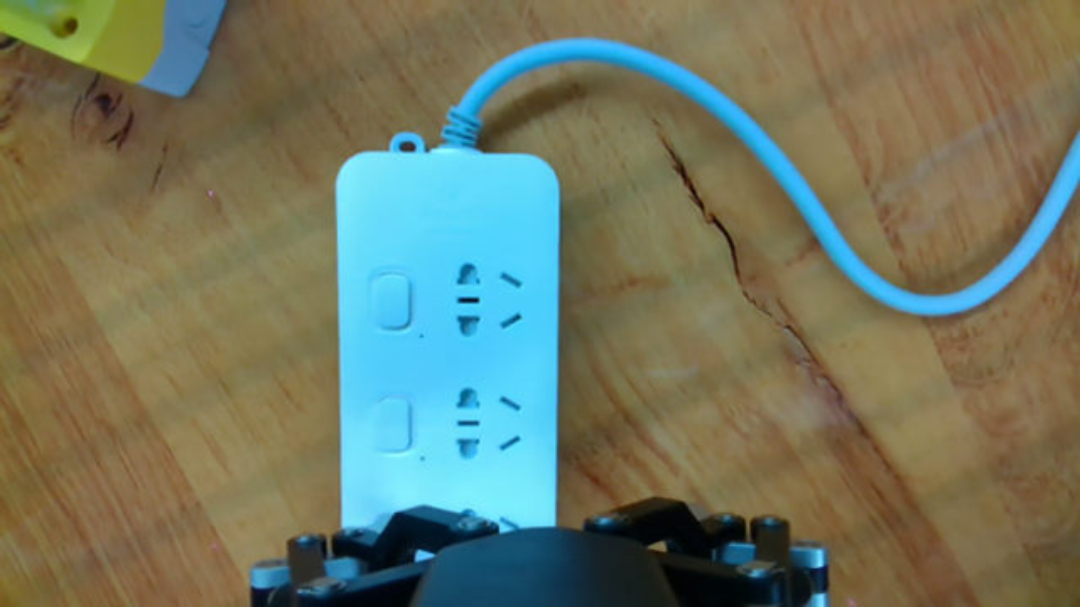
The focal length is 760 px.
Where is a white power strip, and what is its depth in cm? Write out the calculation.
Pixel: (448, 211)
Opposite edges: (341, 332), (557, 334)
Size in the image = sqrt((557 - 341)^2 + (334 - 332)^2) = 216 px
True size: about 7.2 cm
Distance = focal length * true size / size in the image = 760 * 7.2 / 216 = 25.3 cm
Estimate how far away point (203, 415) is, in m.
0.287
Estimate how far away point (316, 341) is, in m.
0.285
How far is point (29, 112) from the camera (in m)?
0.274
